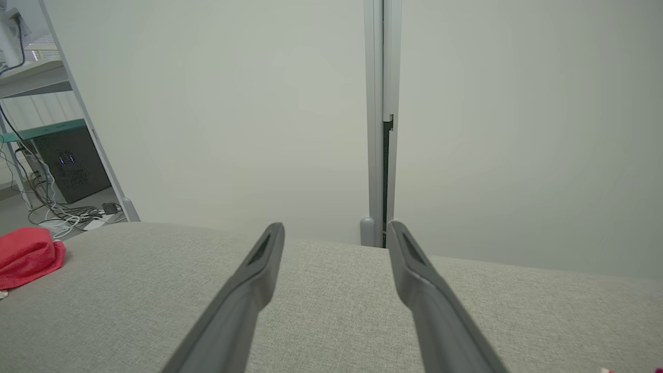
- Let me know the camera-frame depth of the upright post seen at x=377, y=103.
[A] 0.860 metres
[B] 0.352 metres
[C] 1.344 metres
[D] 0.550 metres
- [D]
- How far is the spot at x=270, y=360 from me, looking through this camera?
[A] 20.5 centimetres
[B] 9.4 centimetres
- [A]
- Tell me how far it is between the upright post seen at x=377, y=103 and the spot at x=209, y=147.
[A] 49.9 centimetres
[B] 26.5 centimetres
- [A]
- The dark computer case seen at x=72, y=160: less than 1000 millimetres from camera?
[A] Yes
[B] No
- [B]
